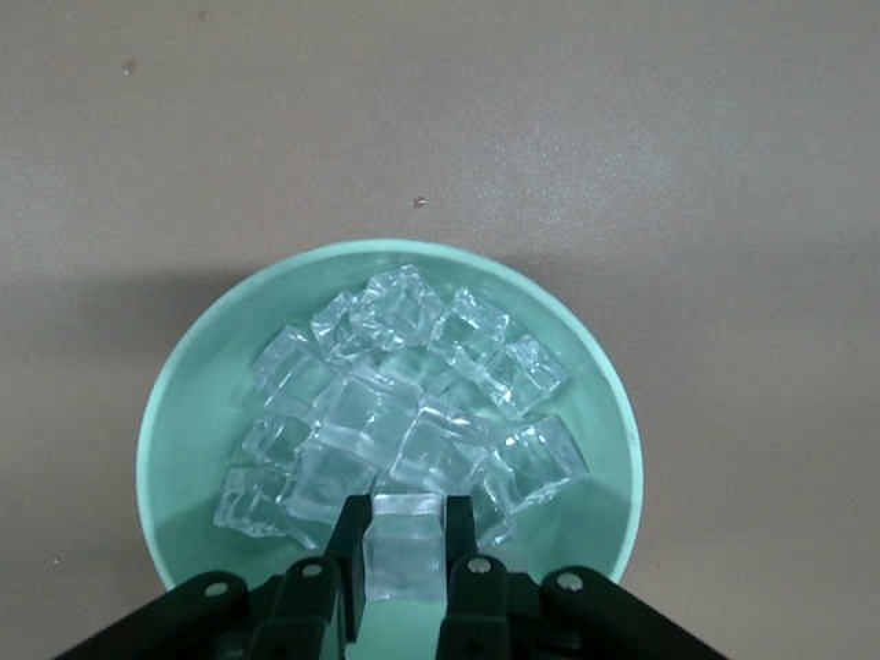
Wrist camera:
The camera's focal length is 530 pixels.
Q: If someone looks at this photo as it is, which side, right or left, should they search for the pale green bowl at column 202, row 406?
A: left
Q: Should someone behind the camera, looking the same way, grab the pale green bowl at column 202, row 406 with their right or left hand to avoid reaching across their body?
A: left
